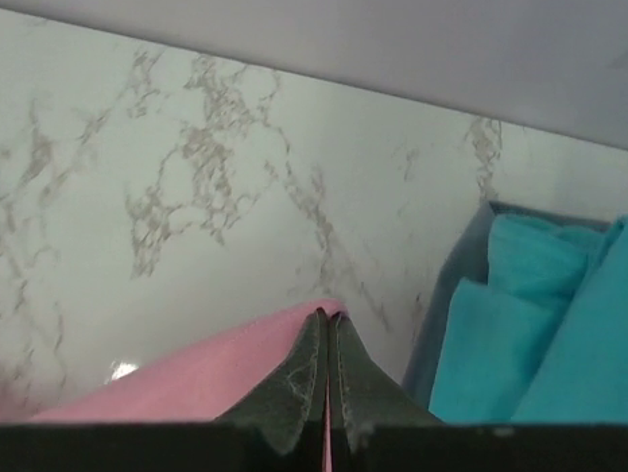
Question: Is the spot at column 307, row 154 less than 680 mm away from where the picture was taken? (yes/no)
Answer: Yes.

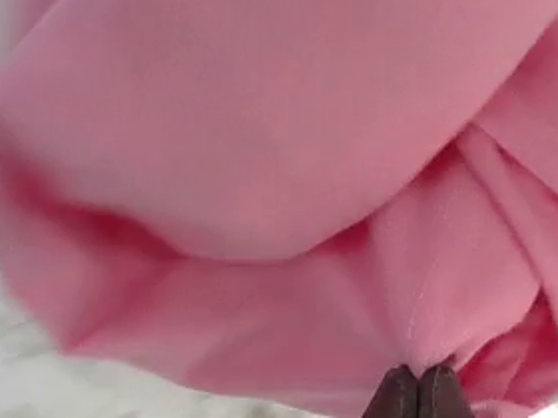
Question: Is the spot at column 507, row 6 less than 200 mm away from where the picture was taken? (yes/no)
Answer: Yes.

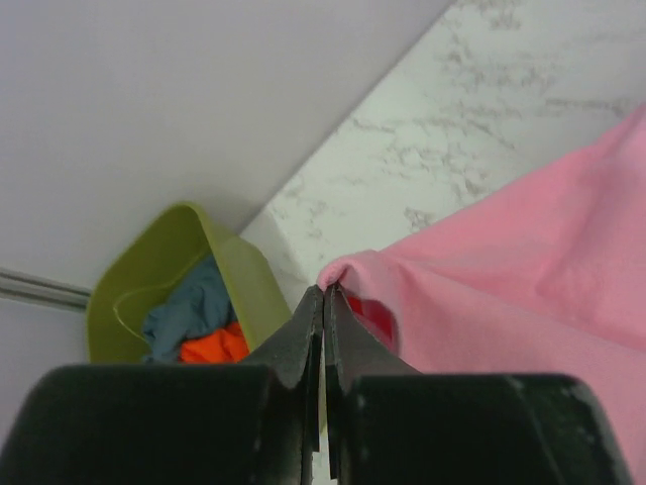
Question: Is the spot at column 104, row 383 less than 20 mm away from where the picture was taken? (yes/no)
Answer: No.

